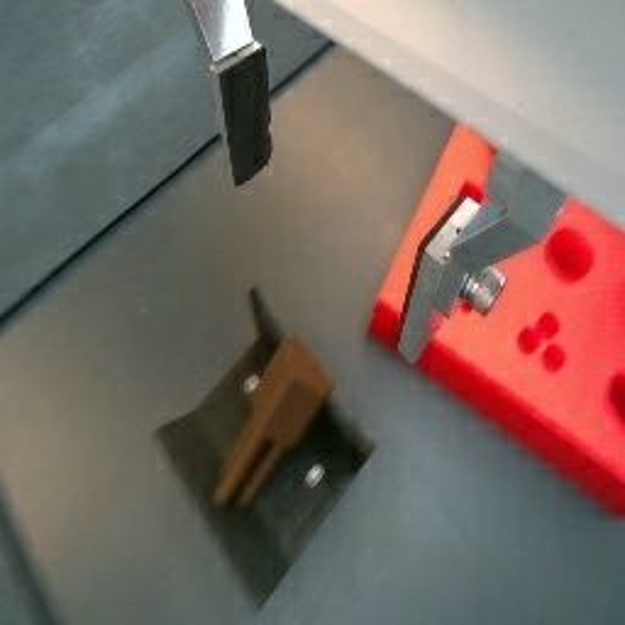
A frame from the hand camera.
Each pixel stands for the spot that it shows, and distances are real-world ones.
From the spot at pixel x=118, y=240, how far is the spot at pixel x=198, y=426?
Around 16.9 cm.

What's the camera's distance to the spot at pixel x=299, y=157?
Around 40.7 cm.

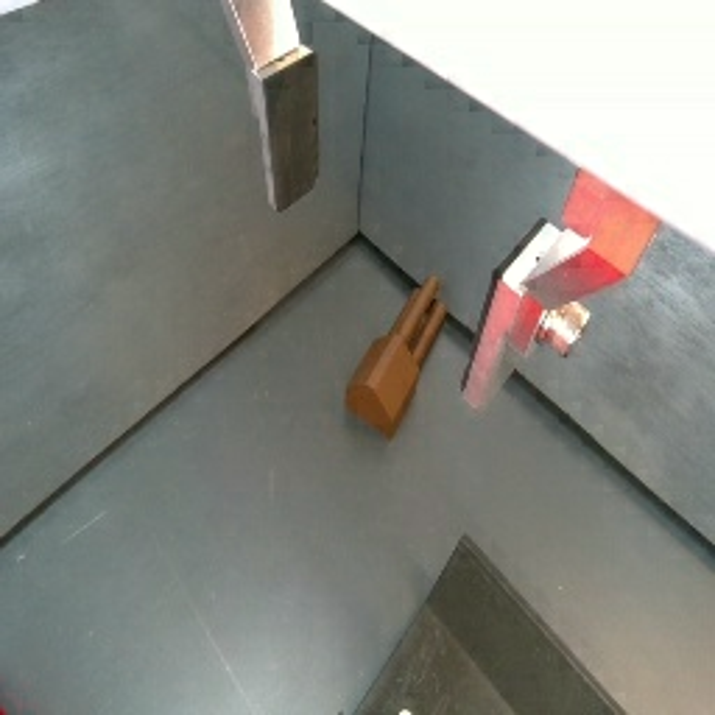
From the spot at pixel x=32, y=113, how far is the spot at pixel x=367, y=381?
Around 25.2 cm.

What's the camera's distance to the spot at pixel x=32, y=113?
Around 27.7 cm.

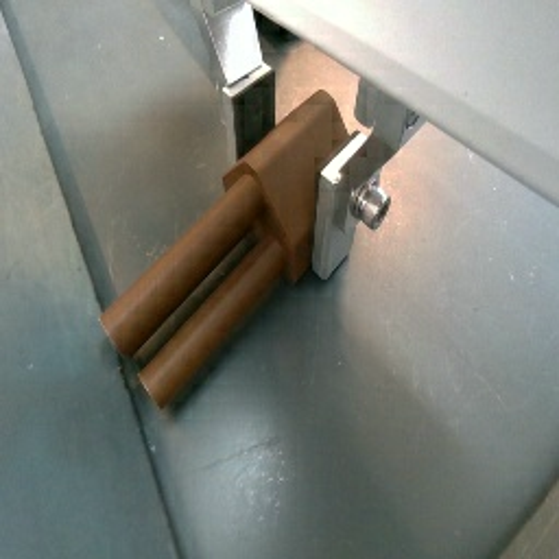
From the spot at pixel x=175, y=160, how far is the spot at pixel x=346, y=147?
Around 9.8 cm.

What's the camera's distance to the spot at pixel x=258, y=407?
Around 12.1 cm.

